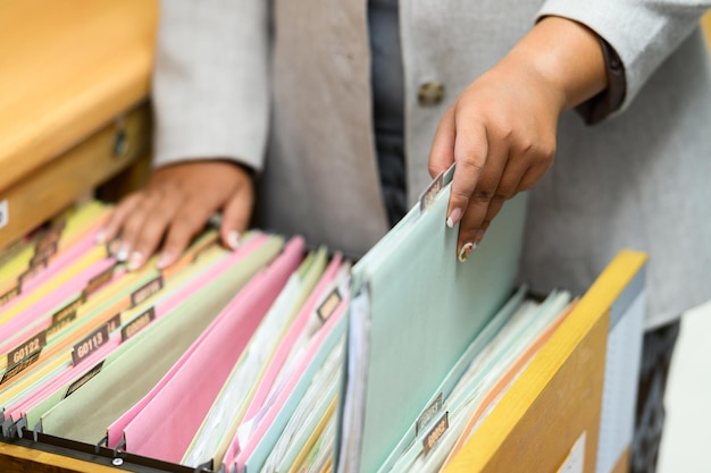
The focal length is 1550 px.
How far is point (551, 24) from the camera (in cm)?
141.4
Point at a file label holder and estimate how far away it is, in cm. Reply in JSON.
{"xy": [435, 433], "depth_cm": 125.2}
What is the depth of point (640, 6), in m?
1.423
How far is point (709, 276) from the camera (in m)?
1.629
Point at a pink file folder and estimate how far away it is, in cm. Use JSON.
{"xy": [115, 343], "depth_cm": 136.6}
